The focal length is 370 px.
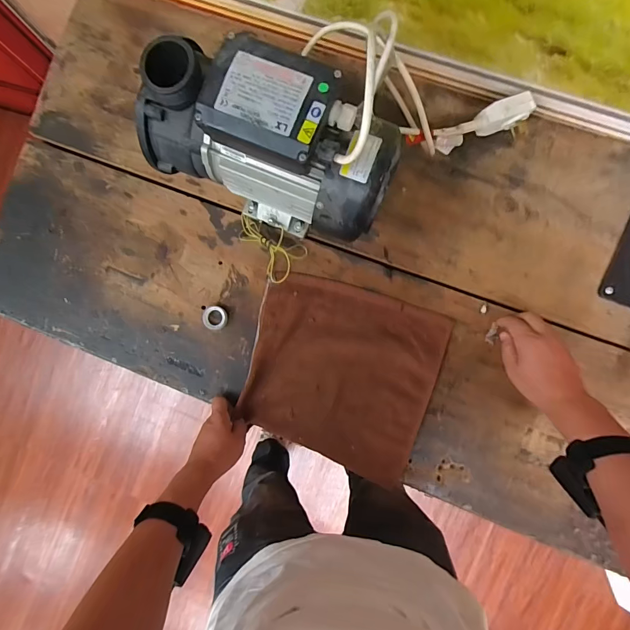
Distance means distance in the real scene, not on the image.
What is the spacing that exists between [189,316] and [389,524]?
0.542 meters

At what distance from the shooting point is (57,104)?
609mm

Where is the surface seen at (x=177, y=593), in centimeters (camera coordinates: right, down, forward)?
(-54.3, 110.1, 133.9)

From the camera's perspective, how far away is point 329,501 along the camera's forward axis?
1.305 metres

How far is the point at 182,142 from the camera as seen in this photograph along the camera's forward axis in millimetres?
421

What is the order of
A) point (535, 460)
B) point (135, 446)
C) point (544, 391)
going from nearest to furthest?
point (544, 391)
point (535, 460)
point (135, 446)

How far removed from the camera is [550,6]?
0.448 m

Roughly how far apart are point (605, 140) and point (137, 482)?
1675 mm

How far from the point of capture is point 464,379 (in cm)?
57.4

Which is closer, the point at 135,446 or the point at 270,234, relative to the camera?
the point at 270,234

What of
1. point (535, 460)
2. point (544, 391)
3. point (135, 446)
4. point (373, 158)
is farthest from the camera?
point (135, 446)

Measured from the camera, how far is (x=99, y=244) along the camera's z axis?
0.598 m

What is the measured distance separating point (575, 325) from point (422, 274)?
0.239 m

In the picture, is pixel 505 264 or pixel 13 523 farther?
pixel 13 523

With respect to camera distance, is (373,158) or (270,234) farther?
(270,234)

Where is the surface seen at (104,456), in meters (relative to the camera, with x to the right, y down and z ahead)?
(-0.850, 0.570, 1.373)

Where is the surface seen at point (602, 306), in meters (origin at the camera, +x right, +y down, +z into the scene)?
(0.423, -0.010, 0.579)

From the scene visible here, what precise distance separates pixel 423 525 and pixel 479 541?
32.63 inches

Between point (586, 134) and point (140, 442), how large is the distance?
1.526 metres

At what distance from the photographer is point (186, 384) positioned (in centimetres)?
58.8

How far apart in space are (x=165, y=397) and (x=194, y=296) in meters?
0.954

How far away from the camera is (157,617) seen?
33.1cm

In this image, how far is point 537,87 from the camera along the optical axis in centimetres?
55.1
